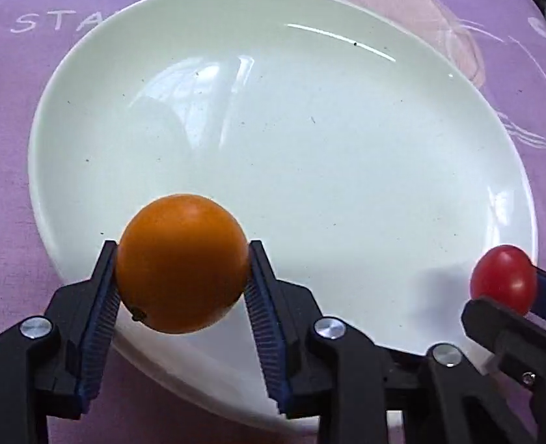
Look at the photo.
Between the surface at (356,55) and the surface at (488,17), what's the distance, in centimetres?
The surface at (356,55) and the surface at (488,17) are 22.6 centimetres apart.
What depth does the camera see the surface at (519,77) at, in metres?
Along the camera's viewing axis, the surface at (519,77) is 0.304 metres out.
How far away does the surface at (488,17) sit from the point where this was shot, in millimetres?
The surface at (488,17) appears at a camera distance of 344 millimetres.
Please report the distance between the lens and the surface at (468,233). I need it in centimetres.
Looking through the camera, the surface at (468,233) is about 20.1 centimetres away.
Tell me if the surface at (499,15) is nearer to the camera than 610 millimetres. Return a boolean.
True
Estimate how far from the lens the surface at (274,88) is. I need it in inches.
The camera is separated from the surface at (274,88) by 8.6 inches.
